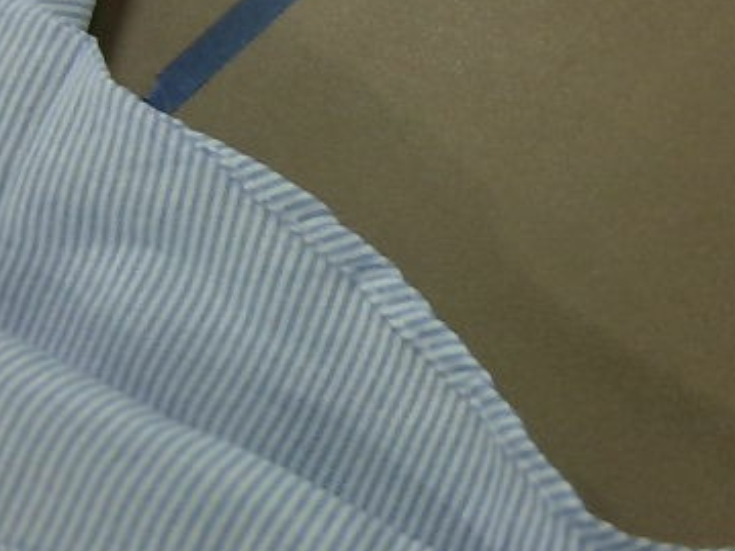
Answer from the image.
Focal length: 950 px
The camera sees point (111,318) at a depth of 6.9 in.
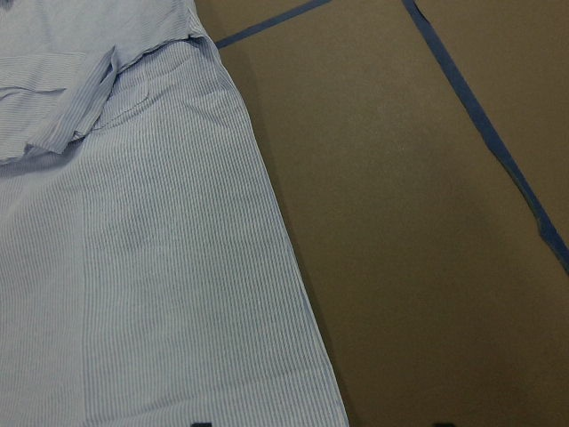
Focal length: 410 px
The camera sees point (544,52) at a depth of 11.2 in.
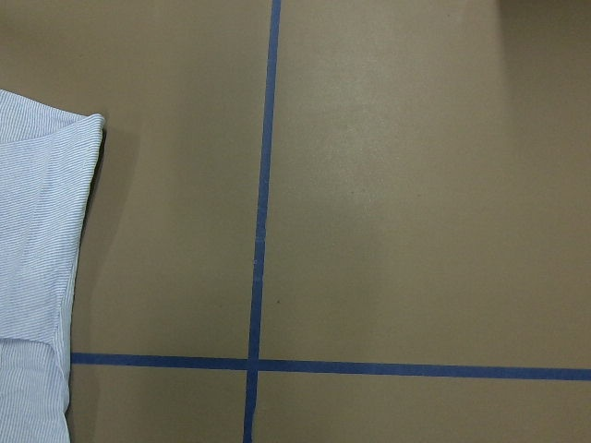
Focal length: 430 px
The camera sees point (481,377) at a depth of 15.0 in.
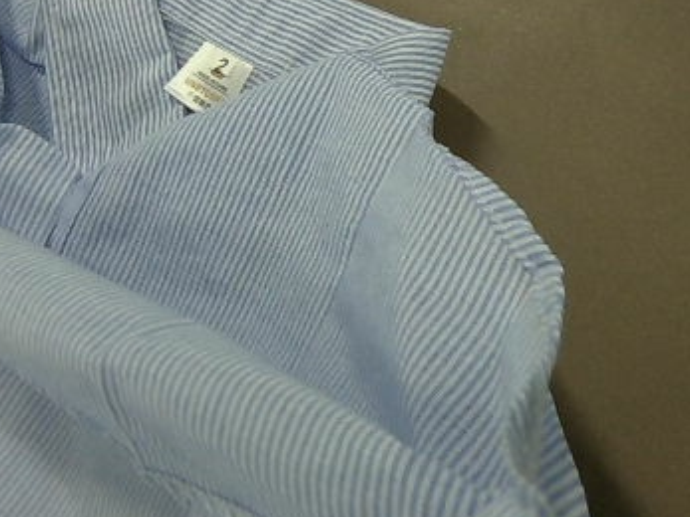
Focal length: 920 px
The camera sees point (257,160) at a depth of 11.1 in.
